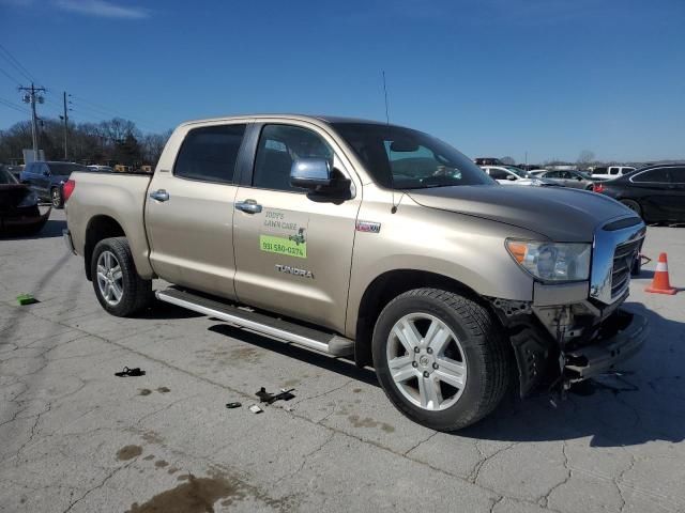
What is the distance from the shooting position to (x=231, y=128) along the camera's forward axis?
4.78 meters

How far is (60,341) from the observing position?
514 centimetres

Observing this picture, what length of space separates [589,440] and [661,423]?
57 cm

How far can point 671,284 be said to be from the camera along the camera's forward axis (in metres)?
7.32

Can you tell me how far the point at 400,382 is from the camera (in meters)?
3.49

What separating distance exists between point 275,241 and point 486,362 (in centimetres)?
176

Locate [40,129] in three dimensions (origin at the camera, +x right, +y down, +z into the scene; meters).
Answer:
(-42.84, -17.97, 79.94)

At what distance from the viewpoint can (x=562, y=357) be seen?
3.01m

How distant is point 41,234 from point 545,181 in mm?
18757

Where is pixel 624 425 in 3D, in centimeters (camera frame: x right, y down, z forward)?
(175, 105, 349)

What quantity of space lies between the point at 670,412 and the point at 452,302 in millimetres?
1752

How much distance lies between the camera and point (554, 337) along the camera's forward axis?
306 cm

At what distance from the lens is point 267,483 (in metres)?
2.86

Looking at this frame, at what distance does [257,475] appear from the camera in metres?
2.94

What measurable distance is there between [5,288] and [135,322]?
2.90 meters

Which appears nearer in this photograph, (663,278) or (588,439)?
(588,439)

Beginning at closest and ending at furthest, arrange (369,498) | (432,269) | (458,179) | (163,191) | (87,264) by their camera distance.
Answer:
(369,498), (432,269), (458,179), (163,191), (87,264)

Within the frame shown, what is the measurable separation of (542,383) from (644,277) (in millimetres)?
5525

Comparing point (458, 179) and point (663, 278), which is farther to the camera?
point (663, 278)

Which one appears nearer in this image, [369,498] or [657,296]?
[369,498]

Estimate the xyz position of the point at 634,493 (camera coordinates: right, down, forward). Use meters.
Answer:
(1.44, 1.17, 2.78)

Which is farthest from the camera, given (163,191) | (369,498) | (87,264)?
(87,264)

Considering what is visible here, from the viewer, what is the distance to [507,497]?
9.03 feet
